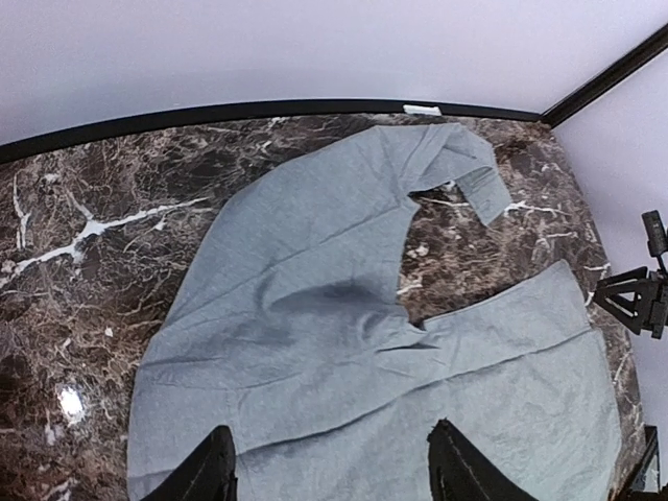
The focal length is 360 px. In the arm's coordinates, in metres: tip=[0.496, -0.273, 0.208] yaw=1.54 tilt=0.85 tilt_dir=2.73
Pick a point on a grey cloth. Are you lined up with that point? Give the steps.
Grey cloth: at (286, 343)
Going straight down, the gripper lands at: (238, 402)
Error right in the picture ≈ 0.035 m
Error up in the picture ≈ 0.047 m
Picture right, in the arm's axes = (cos(yaw), sin(yaw)) = (cos(1.54), sin(1.54)) = (0.031, 1.000)
Picture up, in the arm's axes = (-sin(yaw), cos(yaw)) = (-1.000, 0.031)
Move = error right × picture right + error up × picture up = 0.035 × (0.031, 1.000) + 0.047 × (-1.000, 0.031) = (-0.046, 0.036) m
Target = tip + move = (0.496, -0.273) + (-0.046, 0.036) = (0.450, -0.237) m
Length of the move = √((-0.046)² + 0.036²) = 0.058 m
Lined up (within 0.02 m)? 0.058 ≥ 0.02, so no
